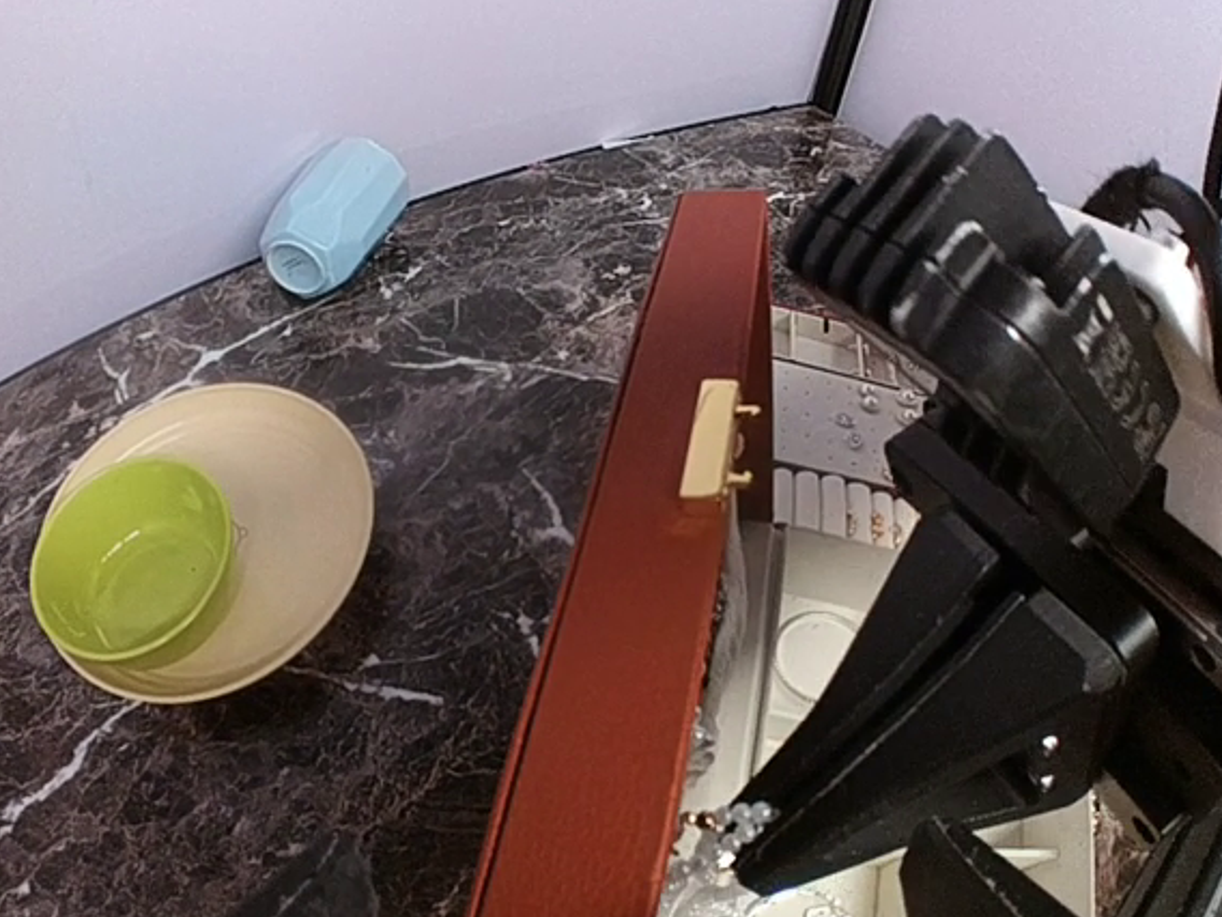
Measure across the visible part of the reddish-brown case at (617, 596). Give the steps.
Actual size: about 2.8 cm
Edges: (564, 582), (711, 622)
Size in pixels = sqrt((711 - 564)^2 + (622 - 582)^2) = 152 px
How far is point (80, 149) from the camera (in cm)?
37.1
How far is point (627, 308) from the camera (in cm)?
52.0
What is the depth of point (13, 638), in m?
0.304
